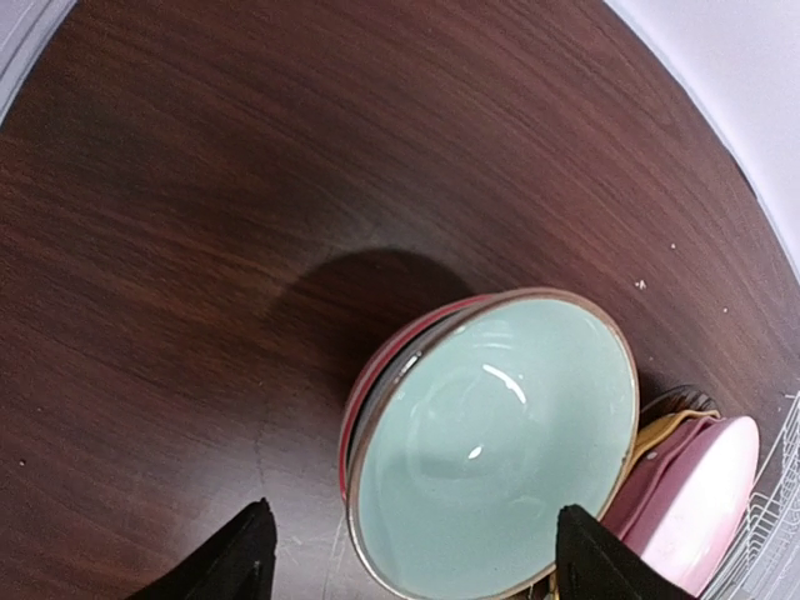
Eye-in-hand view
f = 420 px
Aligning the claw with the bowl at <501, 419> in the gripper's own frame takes 3.6 cm right and 2.3 cm down.
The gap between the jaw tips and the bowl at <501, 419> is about 8.4 cm.
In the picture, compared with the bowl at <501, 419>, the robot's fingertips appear lower.
